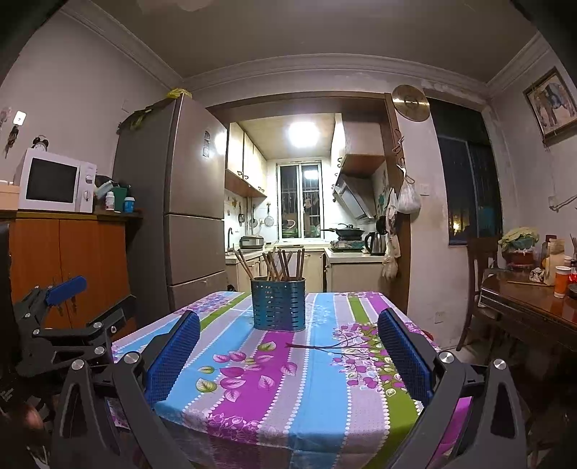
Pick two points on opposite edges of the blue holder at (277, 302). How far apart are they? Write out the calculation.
Real span: about 14.1 cm
Opposite edges: (252, 304), (304, 304)
Span in pixels = 304 - 252 = 52 px
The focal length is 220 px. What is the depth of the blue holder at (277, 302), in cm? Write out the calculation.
Distance from the camera = focal length * real span / span in pixels = 220 * 14.1 / 52 = 59.7 cm
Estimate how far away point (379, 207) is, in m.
2.147
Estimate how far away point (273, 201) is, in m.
3.780
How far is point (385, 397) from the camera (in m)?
0.259
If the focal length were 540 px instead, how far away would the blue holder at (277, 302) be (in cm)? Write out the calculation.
Distance from the camera = focal length * real span / span in pixels = 540 * 14.1 / 52 = 146.4 cm
